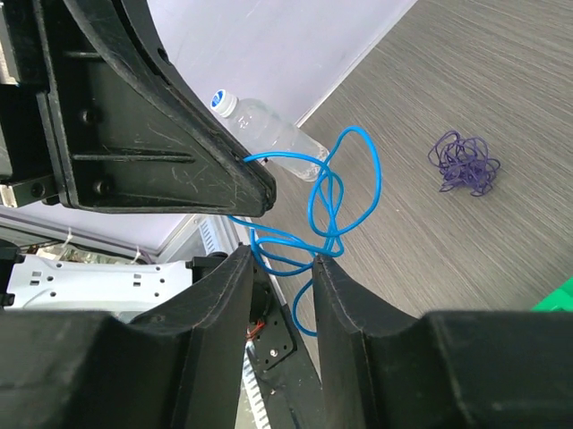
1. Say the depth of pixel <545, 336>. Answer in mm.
33
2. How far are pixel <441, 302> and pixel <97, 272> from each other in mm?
401
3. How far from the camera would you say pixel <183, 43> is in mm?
548
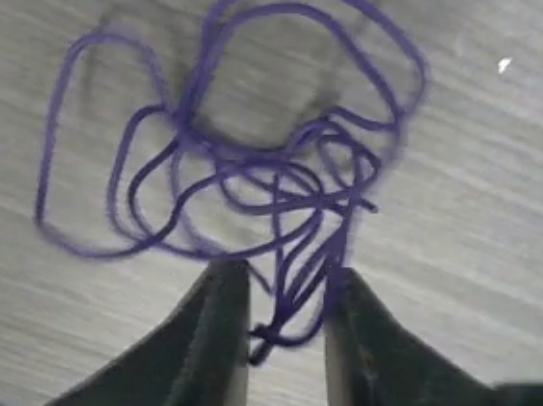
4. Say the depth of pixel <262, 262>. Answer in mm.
188
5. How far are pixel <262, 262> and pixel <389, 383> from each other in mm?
102
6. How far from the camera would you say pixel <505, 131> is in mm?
162
